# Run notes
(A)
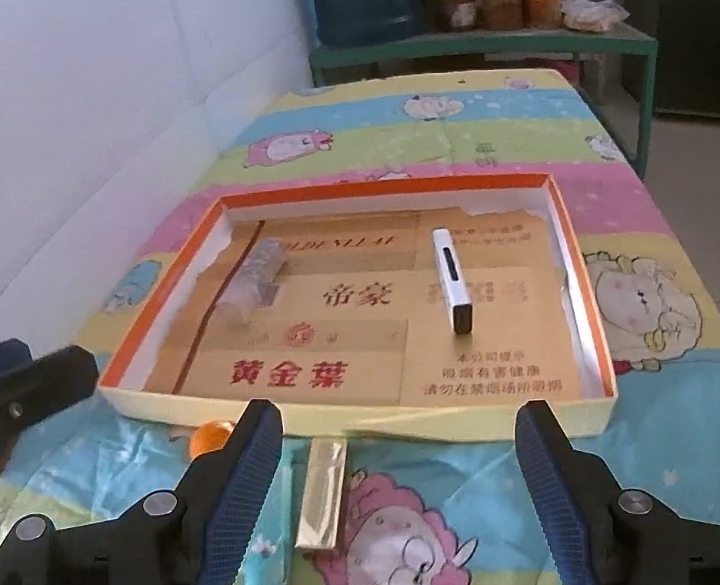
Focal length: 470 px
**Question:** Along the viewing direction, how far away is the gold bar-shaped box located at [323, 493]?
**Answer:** 210 millimeters.

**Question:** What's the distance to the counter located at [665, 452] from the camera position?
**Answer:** 200 millimeters.

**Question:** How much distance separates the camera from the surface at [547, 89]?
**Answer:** 620 millimeters.

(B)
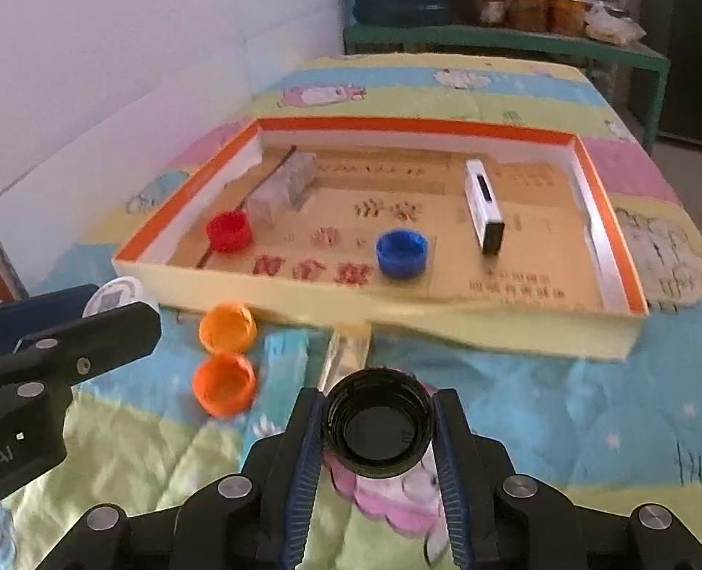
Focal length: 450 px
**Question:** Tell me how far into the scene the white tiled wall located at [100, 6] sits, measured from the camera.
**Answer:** 304 millimeters.

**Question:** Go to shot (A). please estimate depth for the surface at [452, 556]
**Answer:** 189 millimeters.

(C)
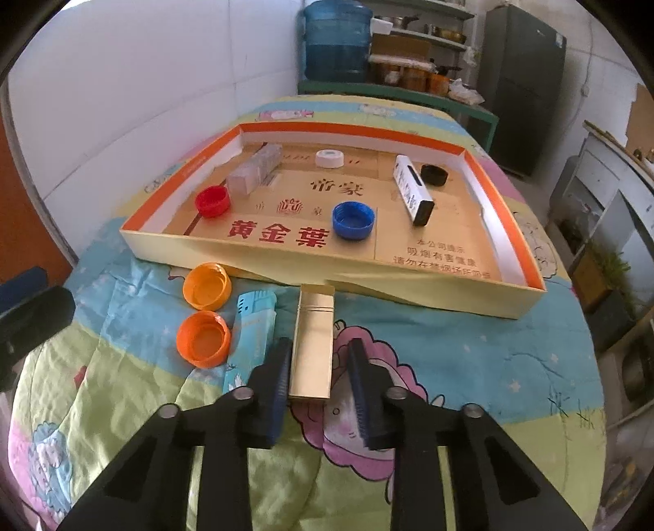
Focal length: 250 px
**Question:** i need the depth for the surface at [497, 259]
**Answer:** 169 millimeters.

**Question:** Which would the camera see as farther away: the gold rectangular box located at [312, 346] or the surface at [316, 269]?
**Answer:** The surface at [316, 269].

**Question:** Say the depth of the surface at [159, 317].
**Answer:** 135 millimeters.

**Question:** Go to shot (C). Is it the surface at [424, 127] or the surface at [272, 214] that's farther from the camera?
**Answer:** The surface at [424, 127].

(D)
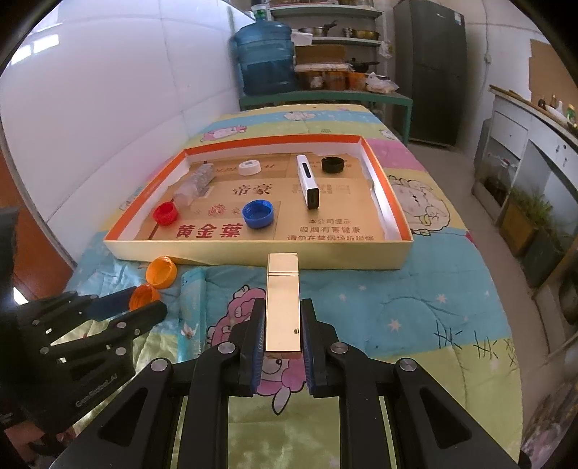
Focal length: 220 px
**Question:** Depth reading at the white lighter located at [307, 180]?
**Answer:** 219 millimeters.

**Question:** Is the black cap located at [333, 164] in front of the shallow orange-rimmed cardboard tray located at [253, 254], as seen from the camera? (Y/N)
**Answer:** N.

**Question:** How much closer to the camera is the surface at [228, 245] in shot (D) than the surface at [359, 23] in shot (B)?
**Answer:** 837 millimeters.

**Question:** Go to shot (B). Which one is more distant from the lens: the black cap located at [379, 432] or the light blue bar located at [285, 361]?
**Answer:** The light blue bar.

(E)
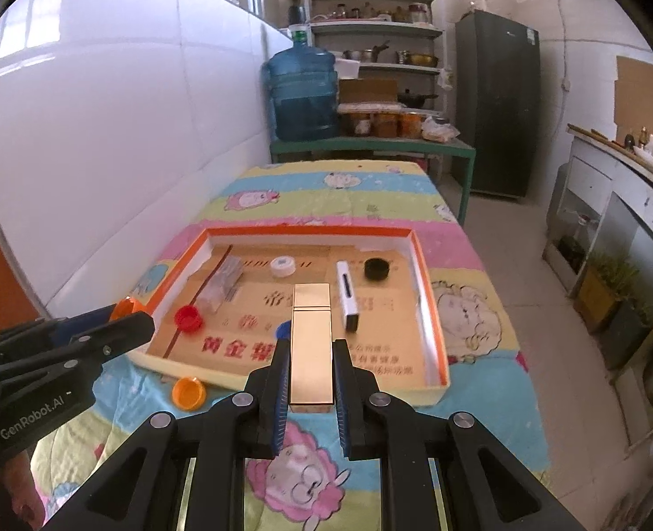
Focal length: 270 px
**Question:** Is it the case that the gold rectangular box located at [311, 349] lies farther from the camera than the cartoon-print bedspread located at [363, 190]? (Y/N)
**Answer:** N.

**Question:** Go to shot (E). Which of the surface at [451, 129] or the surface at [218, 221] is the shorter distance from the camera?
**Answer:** The surface at [218, 221].

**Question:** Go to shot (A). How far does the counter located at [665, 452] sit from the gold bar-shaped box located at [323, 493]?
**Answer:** 176 millimeters.

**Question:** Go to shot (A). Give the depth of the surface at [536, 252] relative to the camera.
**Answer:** 332 millimeters.

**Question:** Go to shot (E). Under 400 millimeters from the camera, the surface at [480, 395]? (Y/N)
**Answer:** Y.

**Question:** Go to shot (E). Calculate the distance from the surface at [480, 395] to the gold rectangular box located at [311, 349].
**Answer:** 178 millimeters.

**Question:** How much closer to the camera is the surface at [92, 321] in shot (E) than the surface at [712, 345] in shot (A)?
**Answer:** 121 millimeters.

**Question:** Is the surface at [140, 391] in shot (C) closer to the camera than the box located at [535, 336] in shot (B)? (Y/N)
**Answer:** Y.

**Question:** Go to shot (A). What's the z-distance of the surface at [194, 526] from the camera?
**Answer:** 73 millimeters.

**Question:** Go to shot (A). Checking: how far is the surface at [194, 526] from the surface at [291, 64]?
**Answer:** 987 millimeters.

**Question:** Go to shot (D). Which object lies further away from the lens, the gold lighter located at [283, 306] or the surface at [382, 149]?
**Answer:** The surface at [382, 149].

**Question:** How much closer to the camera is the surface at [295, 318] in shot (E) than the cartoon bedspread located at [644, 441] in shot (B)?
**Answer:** 42 millimeters.

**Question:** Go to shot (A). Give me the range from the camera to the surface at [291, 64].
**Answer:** 906 millimeters.

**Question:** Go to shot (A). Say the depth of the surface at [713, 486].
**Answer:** 176 millimeters.

